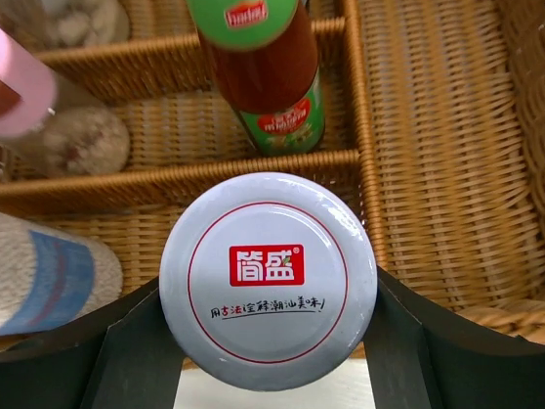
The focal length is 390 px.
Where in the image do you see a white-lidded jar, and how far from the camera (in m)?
(268, 276), 0.102 m

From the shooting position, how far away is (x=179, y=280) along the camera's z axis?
0.104 meters

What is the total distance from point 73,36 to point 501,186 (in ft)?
0.986

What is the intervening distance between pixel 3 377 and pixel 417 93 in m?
0.269

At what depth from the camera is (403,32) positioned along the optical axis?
275 millimetres

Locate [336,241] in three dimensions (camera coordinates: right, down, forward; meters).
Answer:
(0.017, 0.010, 0.104)

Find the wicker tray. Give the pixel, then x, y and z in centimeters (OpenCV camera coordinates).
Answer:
(443, 128), at (11.5, -5.1, 25.4)

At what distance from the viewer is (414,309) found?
8.9 cm

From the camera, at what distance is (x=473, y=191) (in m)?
0.242

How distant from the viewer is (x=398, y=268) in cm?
23.7

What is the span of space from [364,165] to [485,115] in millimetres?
113

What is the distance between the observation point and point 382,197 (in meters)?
0.247

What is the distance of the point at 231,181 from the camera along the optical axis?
108 mm

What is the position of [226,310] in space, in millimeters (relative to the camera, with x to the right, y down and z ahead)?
(-12, 28, 102)

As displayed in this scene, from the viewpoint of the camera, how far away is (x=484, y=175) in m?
0.245

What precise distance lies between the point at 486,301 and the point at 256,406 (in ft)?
0.520

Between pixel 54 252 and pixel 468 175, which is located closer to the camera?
pixel 54 252

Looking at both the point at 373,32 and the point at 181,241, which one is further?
the point at 373,32

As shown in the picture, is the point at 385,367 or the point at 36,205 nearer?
the point at 385,367
